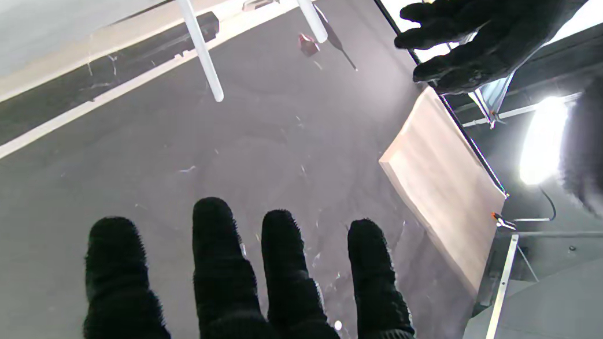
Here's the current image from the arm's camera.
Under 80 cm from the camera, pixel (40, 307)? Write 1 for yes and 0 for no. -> 1
